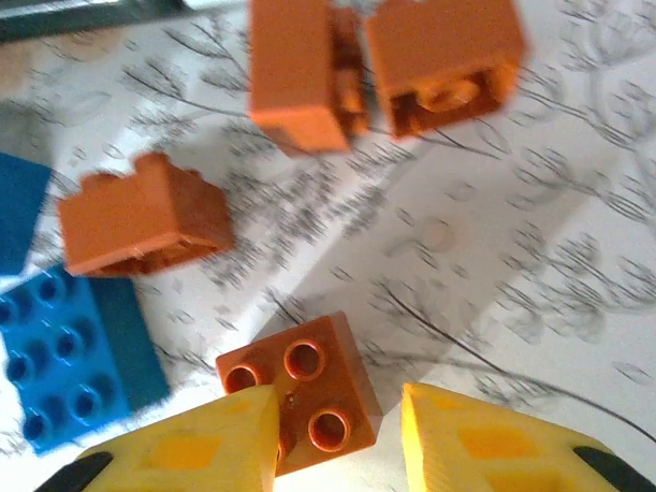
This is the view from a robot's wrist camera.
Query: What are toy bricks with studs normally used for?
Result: They are snapped together to build things in play.
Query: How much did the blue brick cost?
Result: Can't tell from the photo.
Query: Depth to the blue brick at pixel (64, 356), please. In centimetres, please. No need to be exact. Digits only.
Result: 11
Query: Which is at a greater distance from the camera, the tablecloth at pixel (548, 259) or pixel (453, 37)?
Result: tablecloth at pixel (548, 259)
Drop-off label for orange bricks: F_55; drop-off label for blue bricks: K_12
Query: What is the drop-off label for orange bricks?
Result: F_55
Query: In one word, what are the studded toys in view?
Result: Bricks
